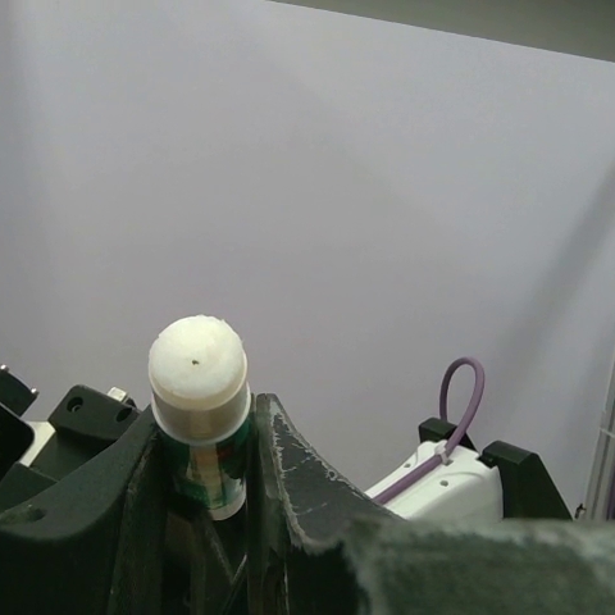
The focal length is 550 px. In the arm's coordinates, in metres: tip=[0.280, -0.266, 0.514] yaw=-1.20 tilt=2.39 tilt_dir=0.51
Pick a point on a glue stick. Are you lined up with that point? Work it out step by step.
Glue stick: pixel (196, 352)
Going straight down, the gripper lands at: (203, 515)
Offset right in the image ≈ -0.005 m
Offset up in the image ≈ -0.048 m (measured parallel to the ground, though from here the point appears above the landing spot)
Image right, in the arm's axes = (cos(yaw), sin(yaw)) = (cos(-1.20), sin(-1.20)) = (0.362, -0.932)
Image up, in the arm's axes = (-sin(yaw), cos(yaw)) = (0.932, 0.362)
Move = offset right × image right + offset up × image up = -0.005 × (0.362, -0.932) + (-0.048) × (0.932, 0.362) = (-0.047, -0.013) m
Target = tip + move = (0.280, -0.266) + (-0.047, -0.013) = (0.233, -0.279) m
Length of the move = √((-0.047)² + (-0.013)²) = 0.049 m
Lined up (within 0.02 m)? 0.049 ≥ 0.02, so no
